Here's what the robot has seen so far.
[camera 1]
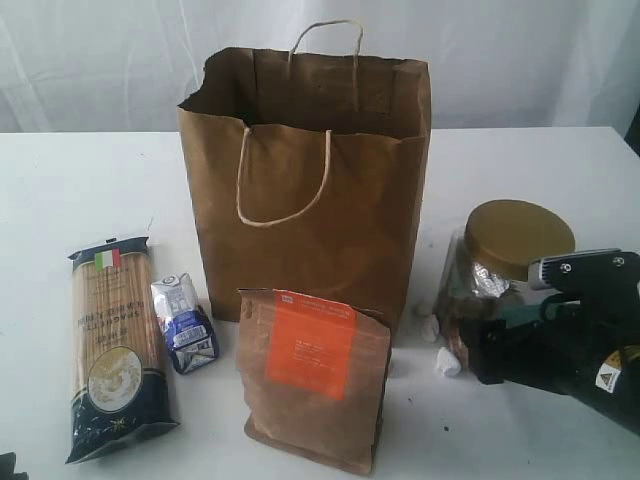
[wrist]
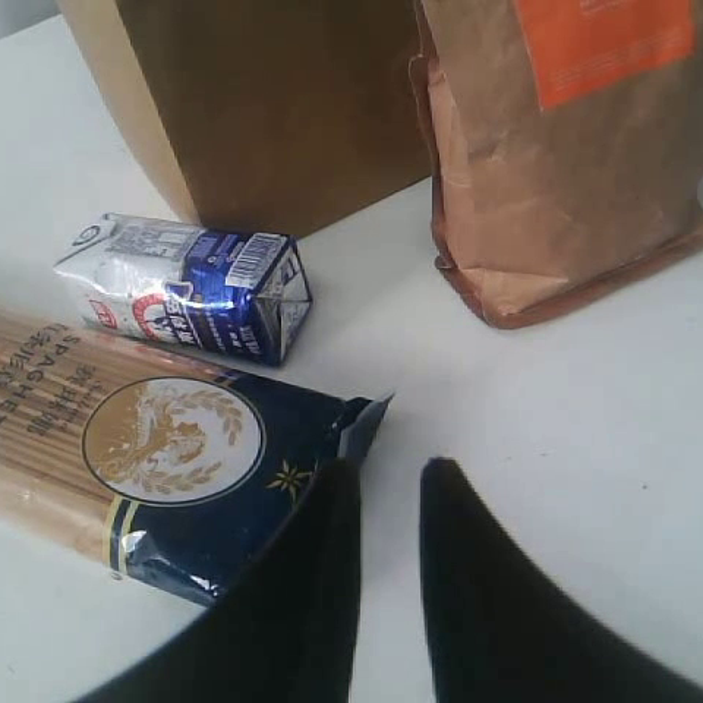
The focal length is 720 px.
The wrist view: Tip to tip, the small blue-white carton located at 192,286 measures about 10.9 cm.
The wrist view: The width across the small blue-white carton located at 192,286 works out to 5.2 cm.
